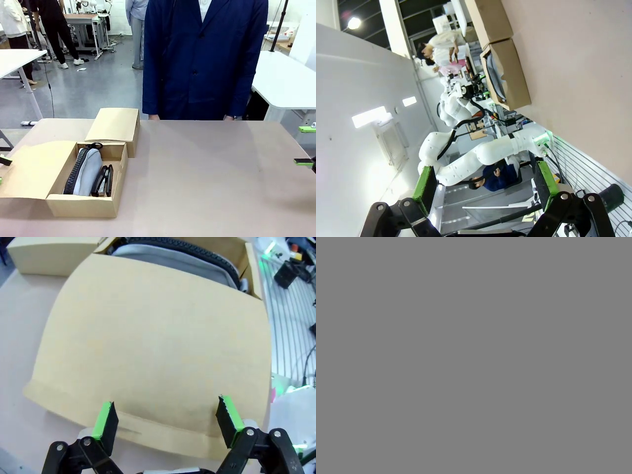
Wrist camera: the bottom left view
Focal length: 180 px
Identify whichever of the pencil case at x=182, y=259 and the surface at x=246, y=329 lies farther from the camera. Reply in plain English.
The pencil case at x=182, y=259 is further away.

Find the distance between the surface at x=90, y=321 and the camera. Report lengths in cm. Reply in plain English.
Its depth is about 16.7 cm.

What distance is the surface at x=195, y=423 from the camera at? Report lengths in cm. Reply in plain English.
15.3 cm.

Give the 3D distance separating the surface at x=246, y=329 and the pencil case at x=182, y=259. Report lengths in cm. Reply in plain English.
Straight line: 12.8 cm.

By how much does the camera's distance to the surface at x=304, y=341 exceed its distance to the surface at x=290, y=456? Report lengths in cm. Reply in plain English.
Close to 42.0 cm.

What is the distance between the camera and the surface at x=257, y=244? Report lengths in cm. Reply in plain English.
I'd say 65.9 cm.

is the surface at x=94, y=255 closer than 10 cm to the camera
No

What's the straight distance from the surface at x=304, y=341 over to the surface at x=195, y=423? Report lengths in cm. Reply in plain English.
I get 59.9 cm.

